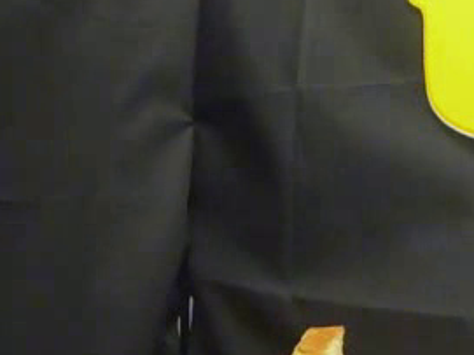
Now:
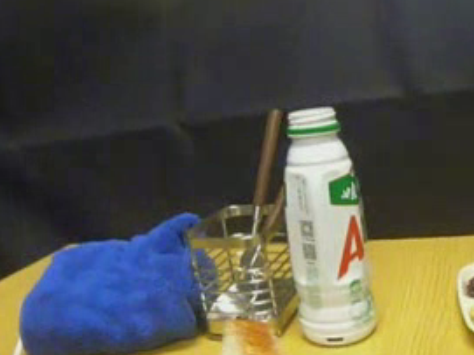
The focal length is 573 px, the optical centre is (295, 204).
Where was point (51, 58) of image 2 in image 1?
[346, 214]
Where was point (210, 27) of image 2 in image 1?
out of view
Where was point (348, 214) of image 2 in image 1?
out of view
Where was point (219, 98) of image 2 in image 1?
out of view
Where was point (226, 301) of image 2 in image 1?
out of view
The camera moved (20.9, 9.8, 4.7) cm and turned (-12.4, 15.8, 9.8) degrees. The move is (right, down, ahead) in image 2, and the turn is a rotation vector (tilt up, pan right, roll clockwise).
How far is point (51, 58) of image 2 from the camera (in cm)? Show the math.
Match in image 1: (346, 214)
Lens distortion: too large to triangulate
Depth ≈ 83.1 cm
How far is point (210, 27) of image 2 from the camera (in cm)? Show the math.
Match in image 1: out of view, so can't triangulate
Depth ≈ 72.3 cm
